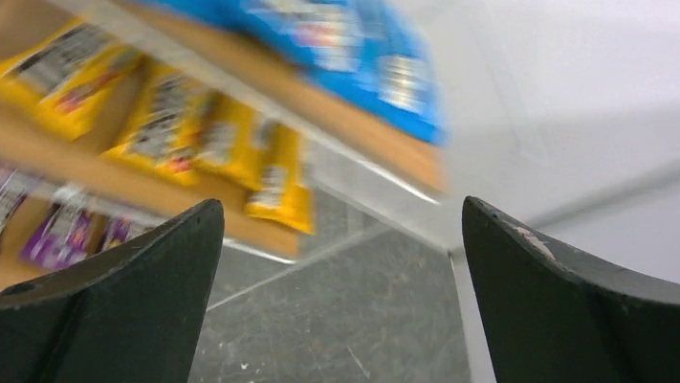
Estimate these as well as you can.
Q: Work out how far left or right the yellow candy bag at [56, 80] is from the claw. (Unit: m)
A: left by 0.195 meters
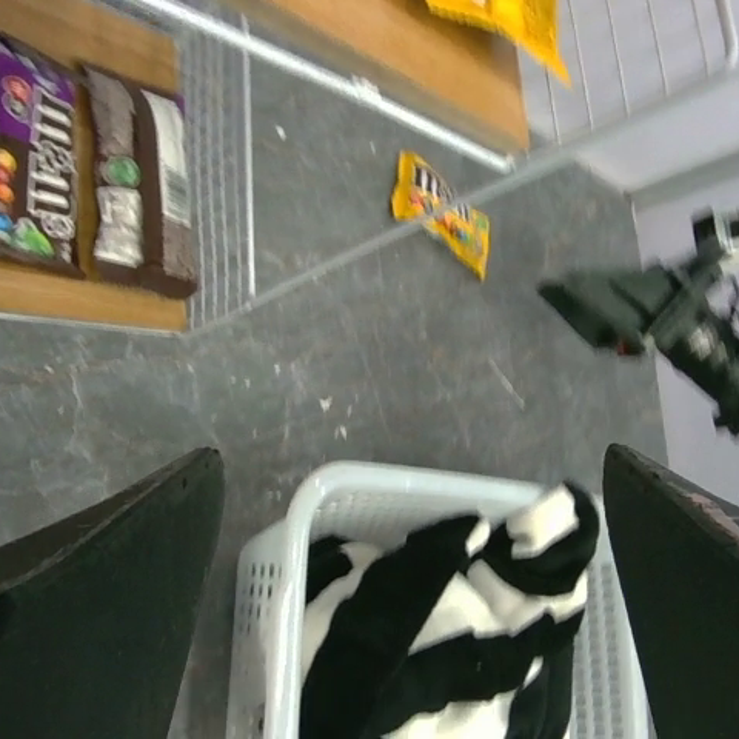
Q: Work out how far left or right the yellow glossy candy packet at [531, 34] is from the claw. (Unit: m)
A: right by 0.040 meters
